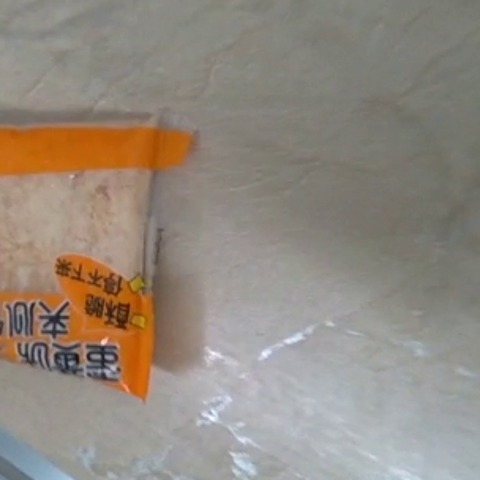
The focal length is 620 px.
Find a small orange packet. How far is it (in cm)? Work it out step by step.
Position in the image: (30, 228)
Edge pixels: (3, 358), (44, 126)
Apparent span = √((44 - 3)² + (358 - 126)²) = 236 px
Actual span ≈ 7.1 cm
Depth = focal length · actual span / apparent span = 620 · 7.1 / 236 = 18.7 cm
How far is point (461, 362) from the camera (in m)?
0.15
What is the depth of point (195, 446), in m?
0.19
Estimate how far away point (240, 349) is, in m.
0.18
